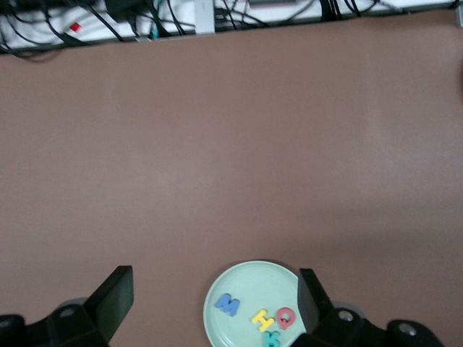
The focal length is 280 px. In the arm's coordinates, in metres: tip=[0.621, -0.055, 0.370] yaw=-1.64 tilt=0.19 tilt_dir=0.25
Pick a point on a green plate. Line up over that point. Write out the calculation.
Green plate: at (262, 285)
Where the gripper would land: (241, 227)
Error right in the image ~ 0.038 m
Error up in the image ~ -0.108 m
Image right, in the arm's axes = (cos(yaw), sin(yaw)) = (cos(-1.64), sin(-1.64)) = (-0.069, -0.998)
Image up, in the arm's axes = (-sin(yaw), cos(yaw)) = (0.998, -0.069)
Move = error right * image right + error up * image up = 0.038 * (-0.069, -0.998) + (-0.108) * (0.998, -0.069) = (-0.110, -0.030) m
Goal = tip + move = (0.621, -0.055) + (-0.110, -0.030) = (0.511, -0.085) m
Length of the move = sqrt((-0.110)**2 + (-0.030)**2) = 0.114 m
Already lined up (within 0.02 m)? 0.114 >= 0.02, so no
